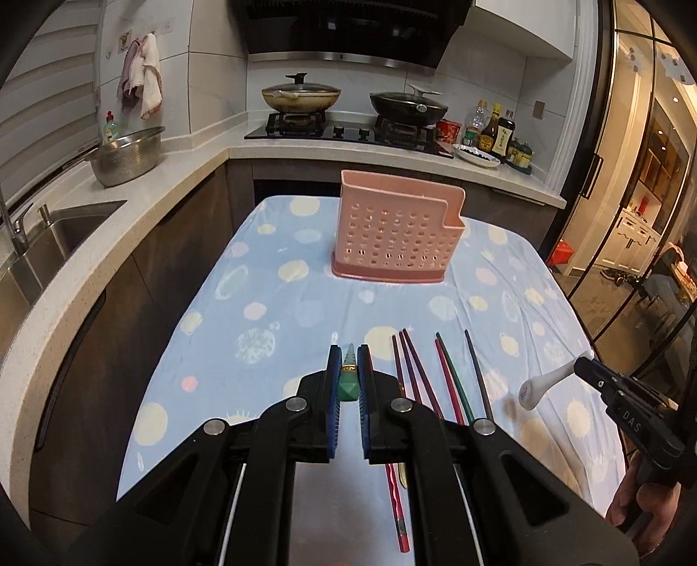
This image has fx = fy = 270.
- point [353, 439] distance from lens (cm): 23
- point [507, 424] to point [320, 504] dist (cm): 23
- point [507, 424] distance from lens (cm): 25
